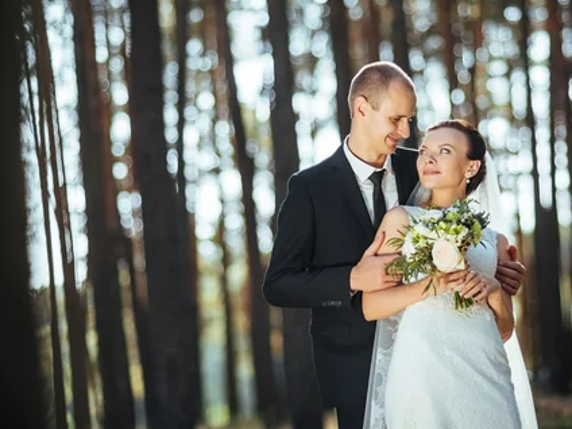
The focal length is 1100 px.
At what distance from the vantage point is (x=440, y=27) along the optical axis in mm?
21138

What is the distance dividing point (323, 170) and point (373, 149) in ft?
0.95

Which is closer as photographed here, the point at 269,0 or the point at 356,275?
the point at 356,275

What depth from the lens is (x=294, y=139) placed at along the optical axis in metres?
12.7

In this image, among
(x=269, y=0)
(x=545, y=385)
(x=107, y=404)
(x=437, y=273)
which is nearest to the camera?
(x=437, y=273)

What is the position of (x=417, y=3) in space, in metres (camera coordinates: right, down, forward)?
(2.92, -4.68, 24.33)

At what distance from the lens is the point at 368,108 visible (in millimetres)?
5602

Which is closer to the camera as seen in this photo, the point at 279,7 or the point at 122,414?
the point at 279,7

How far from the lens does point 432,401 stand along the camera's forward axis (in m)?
5.35

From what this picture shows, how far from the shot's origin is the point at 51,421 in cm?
412

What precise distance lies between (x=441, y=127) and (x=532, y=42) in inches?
720

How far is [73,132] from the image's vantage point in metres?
19.9

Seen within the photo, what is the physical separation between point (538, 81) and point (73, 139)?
10.8m

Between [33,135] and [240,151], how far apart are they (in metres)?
13.9

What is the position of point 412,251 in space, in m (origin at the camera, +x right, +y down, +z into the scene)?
(0.59, 0.17, 5.13)

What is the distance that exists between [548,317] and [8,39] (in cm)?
1815

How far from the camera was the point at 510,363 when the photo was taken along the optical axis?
5.95 meters

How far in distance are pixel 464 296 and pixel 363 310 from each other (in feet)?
1.80

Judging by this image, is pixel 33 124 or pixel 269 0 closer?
pixel 33 124

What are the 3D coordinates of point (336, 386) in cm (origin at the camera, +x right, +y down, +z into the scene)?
(26, 88, 567)

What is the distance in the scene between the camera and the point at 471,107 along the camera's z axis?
73.9ft

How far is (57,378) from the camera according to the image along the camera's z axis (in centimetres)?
571

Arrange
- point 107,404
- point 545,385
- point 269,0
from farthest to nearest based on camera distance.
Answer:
point 545,385
point 107,404
point 269,0
